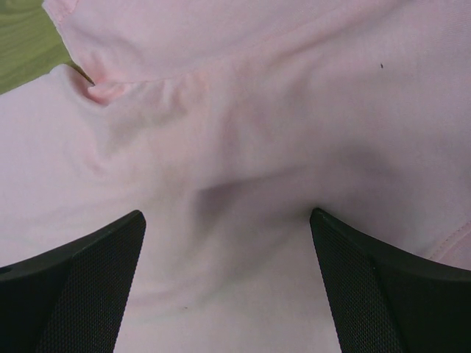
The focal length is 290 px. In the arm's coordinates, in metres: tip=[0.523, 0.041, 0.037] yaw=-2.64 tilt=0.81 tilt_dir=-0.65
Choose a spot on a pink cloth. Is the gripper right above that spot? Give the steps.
Pink cloth: pixel (231, 117)
Spot straight below the gripper: (239, 207)
Error right in the image ≈ -0.004 m
Error up in the image ≈ 0.051 m
Image right, in the arm's axes = (cos(yaw), sin(yaw)) = (cos(-2.64), sin(-2.64)) = (-0.877, -0.481)
Image up, in the arm's axes = (-sin(yaw), cos(yaw)) = (0.481, -0.877)
Move = error right × image right + error up × image up = -0.004 × (-0.877, -0.481) + 0.051 × (0.481, -0.877) = (0.028, -0.043) m
Goal = tip + move = (0.523, 0.041) + (0.028, -0.043) = (0.551, -0.002) m
Length of the move = √(0.028² + (-0.043)²) = 0.051 m
Lined up (within 0.02 m)? 0.051 ≥ 0.02, so no
